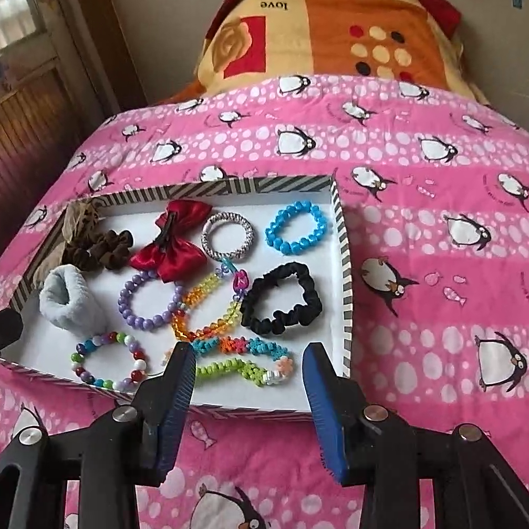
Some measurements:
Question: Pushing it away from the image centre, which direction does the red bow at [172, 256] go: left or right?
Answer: left

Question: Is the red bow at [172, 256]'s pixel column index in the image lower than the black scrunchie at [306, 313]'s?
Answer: yes

